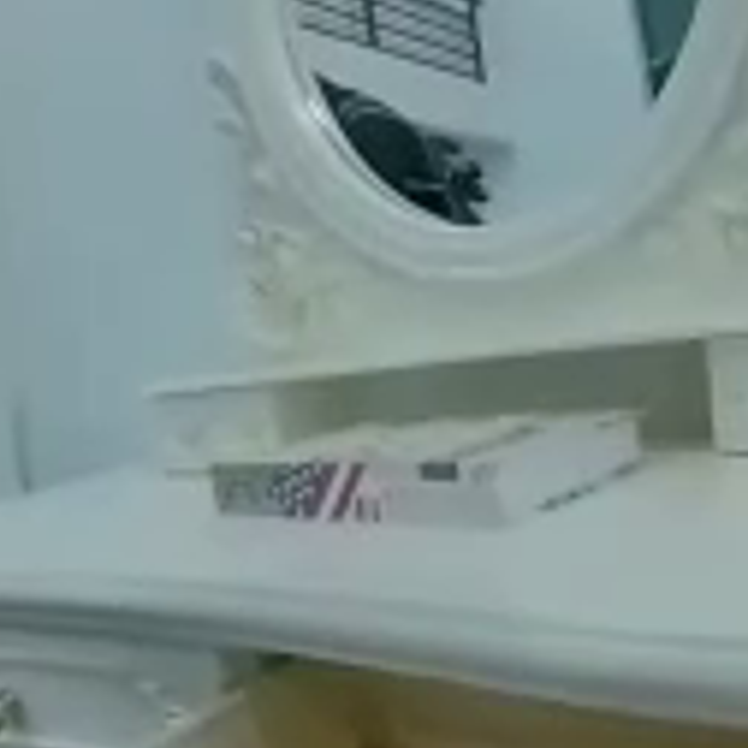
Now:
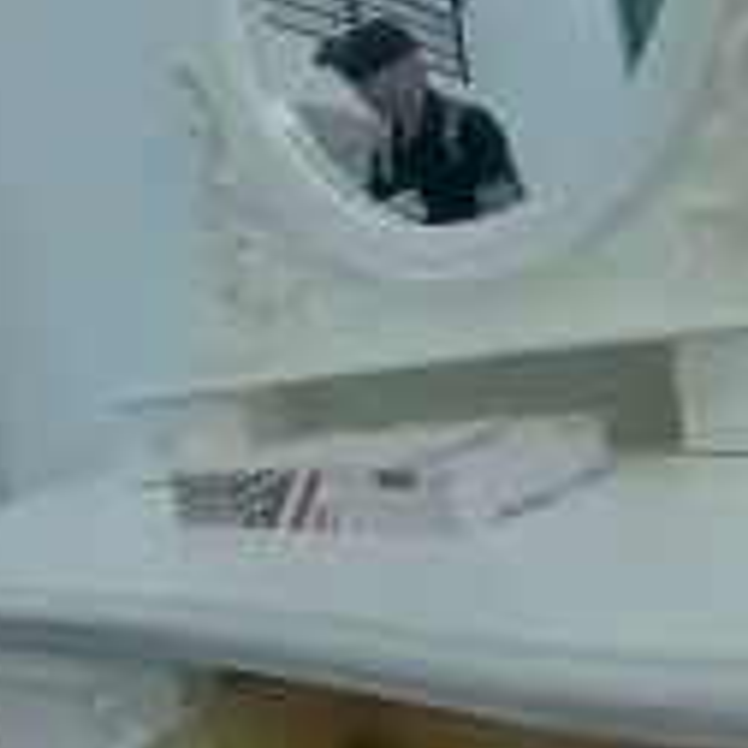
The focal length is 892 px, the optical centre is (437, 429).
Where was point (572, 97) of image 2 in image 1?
[591, 98]
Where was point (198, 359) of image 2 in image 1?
[229, 353]
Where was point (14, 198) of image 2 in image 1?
[44, 192]
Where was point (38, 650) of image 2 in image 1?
[82, 635]
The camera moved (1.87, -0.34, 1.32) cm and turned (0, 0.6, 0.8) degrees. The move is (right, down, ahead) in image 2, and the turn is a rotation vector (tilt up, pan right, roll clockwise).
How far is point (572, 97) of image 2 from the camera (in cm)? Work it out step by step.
Same point in image 1: (591, 98)
Lens distortion: too large to triangulate
Depth by eye ≈ 73.3 cm
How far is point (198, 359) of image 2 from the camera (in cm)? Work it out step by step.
Same point in image 1: (229, 353)
Lens distortion: small
With the camera's turn undone = (229, 353) rotated by (0, -0.6, -0.8) degrees = (218, 356)
Disparity in x = 218 - 198 = 20 px
Pixels from centre = 218 - 437 = -219 px
Depth = (focal length · move right - pixels from centre · move ahead) / disparity = (892 · 1.87 - (-219) · 1.32) / 20 = (1668.04 - (-289.08)) / 20 = 1957.12 / 20 = 97.9 cm
